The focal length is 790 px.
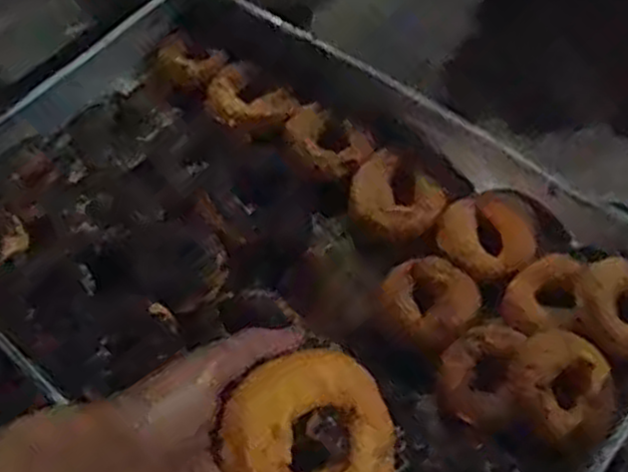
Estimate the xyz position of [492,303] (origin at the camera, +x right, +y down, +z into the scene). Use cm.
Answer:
(14.8, 5.6, 65.4)

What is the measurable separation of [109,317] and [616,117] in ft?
2.547

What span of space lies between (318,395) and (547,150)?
68.4cm

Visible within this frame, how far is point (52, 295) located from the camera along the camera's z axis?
2.270 feet

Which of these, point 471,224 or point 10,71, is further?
point 10,71

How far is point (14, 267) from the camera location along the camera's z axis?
2.346ft

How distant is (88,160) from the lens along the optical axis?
78.6 cm

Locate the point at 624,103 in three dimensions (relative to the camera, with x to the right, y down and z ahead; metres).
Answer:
(0.441, -0.187, 1.139)

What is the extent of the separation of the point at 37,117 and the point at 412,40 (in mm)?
669

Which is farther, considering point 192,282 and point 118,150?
point 118,150

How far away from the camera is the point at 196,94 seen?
32.54 inches

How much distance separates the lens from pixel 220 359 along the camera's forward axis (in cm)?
39.1

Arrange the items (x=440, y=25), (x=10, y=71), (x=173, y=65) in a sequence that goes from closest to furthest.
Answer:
(x=173, y=65) < (x=10, y=71) < (x=440, y=25)

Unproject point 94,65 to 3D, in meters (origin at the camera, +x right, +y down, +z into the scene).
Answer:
(-0.220, -0.169, 0.821)

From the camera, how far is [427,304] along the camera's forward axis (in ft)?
2.178

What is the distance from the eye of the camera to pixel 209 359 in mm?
388

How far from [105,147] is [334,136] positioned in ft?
0.740

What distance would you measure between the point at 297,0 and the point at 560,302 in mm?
745

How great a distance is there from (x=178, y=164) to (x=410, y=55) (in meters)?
0.600

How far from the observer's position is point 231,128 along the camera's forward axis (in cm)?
79.9

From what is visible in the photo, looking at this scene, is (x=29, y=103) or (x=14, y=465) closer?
(x=14, y=465)

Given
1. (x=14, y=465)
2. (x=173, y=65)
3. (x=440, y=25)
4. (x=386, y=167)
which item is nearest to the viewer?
(x=14, y=465)

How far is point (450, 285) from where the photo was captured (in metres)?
0.661
